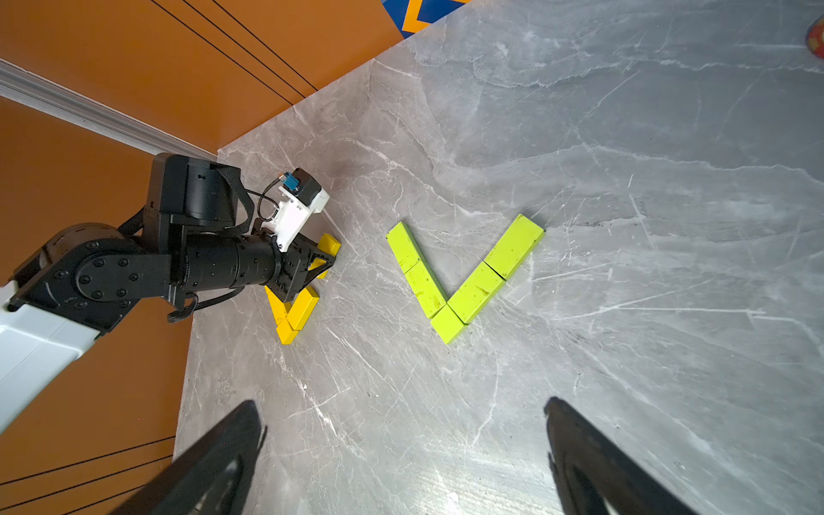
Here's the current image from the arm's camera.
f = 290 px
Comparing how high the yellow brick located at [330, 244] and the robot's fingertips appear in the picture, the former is higher.
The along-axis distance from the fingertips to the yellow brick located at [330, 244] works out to 34.9 cm.
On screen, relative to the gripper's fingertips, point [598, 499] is lower.
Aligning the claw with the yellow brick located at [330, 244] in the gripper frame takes 11.8 cm left and 10.5 cm down.
